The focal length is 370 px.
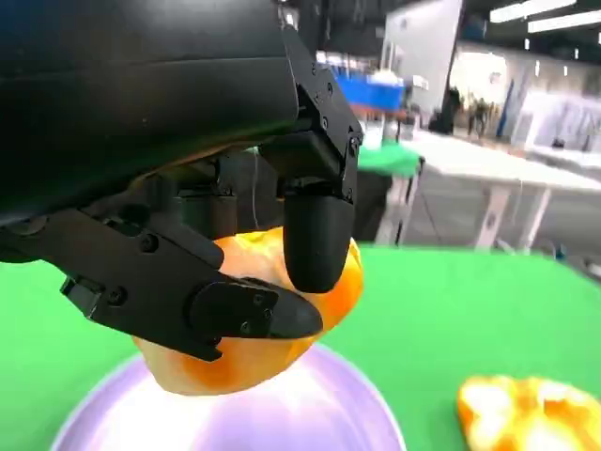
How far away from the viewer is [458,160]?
125.2 cm

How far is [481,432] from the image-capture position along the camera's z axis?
0.24 metres

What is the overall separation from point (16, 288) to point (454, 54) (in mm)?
1290

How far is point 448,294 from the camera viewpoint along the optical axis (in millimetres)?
452

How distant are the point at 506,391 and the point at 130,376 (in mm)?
266

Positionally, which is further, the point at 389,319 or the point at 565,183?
the point at 565,183

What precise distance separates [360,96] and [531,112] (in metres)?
4.12

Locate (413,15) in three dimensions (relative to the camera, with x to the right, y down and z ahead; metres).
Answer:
(0.406, -0.798, 1.377)

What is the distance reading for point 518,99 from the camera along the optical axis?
13.418 feet

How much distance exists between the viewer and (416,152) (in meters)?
0.99

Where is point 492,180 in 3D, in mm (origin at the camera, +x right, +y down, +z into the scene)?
(568, -141, 1119)

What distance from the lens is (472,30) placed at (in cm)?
377.3

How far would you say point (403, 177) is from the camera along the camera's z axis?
3.300 feet

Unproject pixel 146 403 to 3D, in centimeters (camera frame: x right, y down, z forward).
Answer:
(-10.7, 11.9, 24.5)

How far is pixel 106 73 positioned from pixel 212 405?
0.25 m

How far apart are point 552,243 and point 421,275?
2765mm

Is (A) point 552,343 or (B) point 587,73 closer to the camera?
(A) point 552,343

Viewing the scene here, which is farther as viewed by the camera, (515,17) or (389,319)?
(515,17)

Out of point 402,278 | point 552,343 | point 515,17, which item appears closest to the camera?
point 552,343

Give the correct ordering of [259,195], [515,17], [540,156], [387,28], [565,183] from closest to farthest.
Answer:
1. [259,195]
2. [565,183]
3. [387,28]
4. [540,156]
5. [515,17]

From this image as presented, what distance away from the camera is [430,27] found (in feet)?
4.19

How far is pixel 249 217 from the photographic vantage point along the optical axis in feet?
3.17

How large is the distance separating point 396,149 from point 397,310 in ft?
2.22
